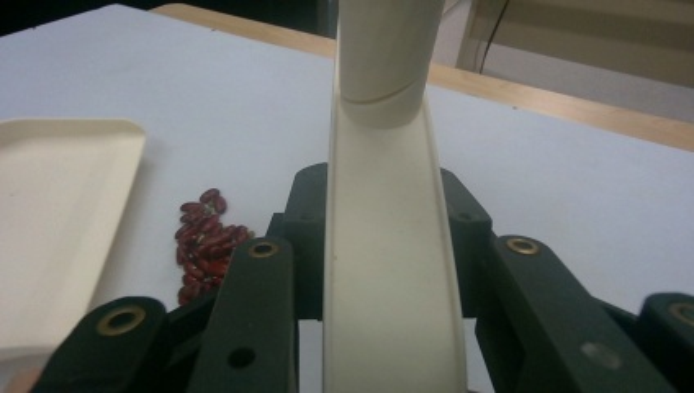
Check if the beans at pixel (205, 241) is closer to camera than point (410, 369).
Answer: no
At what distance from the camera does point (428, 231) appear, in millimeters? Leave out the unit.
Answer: 76
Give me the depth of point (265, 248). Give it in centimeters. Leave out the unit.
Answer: 7.6
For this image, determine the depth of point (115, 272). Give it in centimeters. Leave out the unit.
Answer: 21.2
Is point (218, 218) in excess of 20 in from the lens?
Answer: no
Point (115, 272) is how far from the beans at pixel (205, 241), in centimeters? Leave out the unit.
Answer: 5.4
